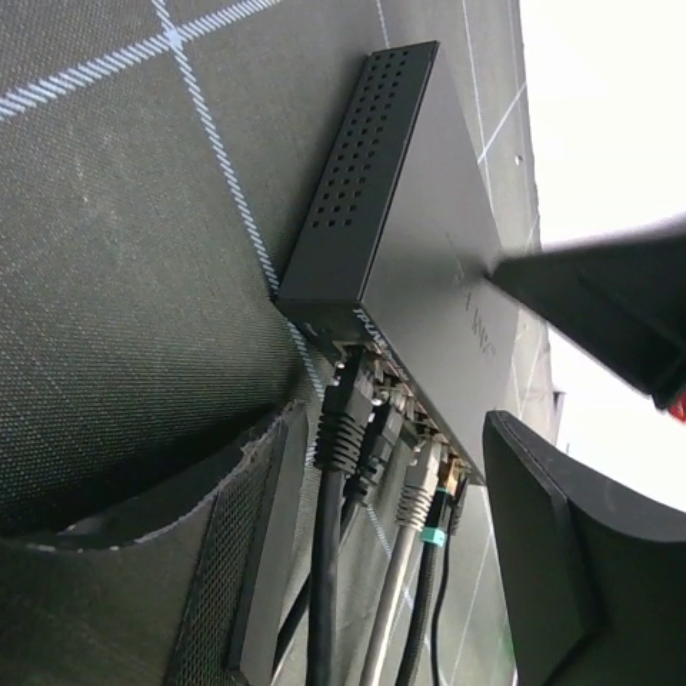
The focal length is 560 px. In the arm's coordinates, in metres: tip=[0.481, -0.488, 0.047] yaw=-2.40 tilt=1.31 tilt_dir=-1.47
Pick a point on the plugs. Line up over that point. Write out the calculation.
Plugs: pixel (353, 413)
Spot straight below the gripper: (360, 413)
Offset right in the picture ≈ -0.004 m
Offset up in the picture ≈ -0.001 m
Picture right, in the arm's axes = (cos(yaw), sin(yaw)) = (cos(-2.40), sin(-2.40)) = (-0.737, -0.675)
Picture up, in the arm's axes = (-sin(yaw), cos(yaw)) = (0.675, -0.737)
Move = offset right × picture right + offset up × picture up = -0.004 × (-0.737, -0.675) + (-0.001) × (0.675, -0.737) = (0.002, 0.003) m
New position = tip + move = (0.481, -0.488) + (0.002, 0.003) = (0.483, -0.485) m
Distance to move = √(0.002² + 0.003²) = 0.004 m
Already lined up (within 0.02 m)? 0.004 < 0.02, so yes
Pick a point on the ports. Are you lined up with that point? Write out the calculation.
Ports: pixel (389, 375)
Spot straight below the gripper: (360, 413)
Offset right in the picture ≈ 0.014 m
Offset up in the picture ≈ 0.009 m
Picture right, in the arm's axes = (cos(yaw), sin(yaw)) = (cos(-2.40), sin(-2.40)) = (-0.737, -0.675)
Picture up, in the arm's axes = (-sin(yaw), cos(yaw)) = (0.675, -0.737)
Move = offset right × picture right + offset up × picture up = 0.014 × (-0.737, -0.675) + 0.009 × (0.675, -0.737) = (-0.004, -0.016) m
New position = tip + move = (0.481, -0.488) + (-0.004, -0.016) = (0.477, -0.504) m
Distance to move = √((-0.004)² + (-0.016)²) = 0.016 m
Lined up (within 0.02 m)? 0.016 < 0.02, so yes
